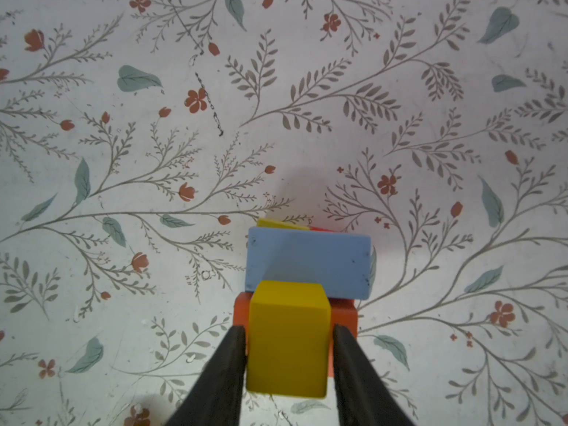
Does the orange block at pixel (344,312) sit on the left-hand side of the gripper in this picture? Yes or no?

No

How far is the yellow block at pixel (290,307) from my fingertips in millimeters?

Roughly 16 mm

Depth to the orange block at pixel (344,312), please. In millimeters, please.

Roughly 118 mm

